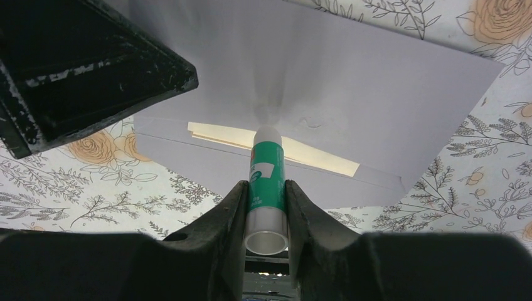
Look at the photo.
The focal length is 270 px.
Operator: how wide would u say the green-and-white glue stick is
Tell me briefly.
Robot: Roughly 17 mm.
Operator: depth of the green-and-white glue stick
Tell me briefly.
Robot: Roughly 114 mm.
